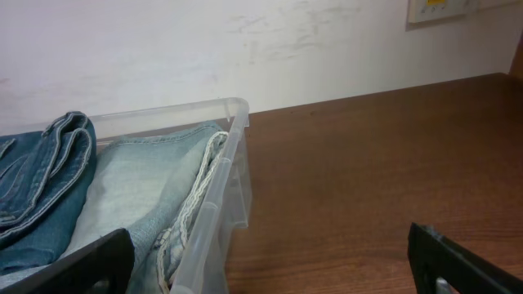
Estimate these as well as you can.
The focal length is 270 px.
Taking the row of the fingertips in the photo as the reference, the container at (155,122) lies above it.
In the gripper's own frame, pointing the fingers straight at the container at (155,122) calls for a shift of 139 millimeters left and 45 millimeters down.
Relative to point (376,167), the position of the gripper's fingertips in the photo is lower.
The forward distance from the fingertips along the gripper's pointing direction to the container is 259 millimeters.
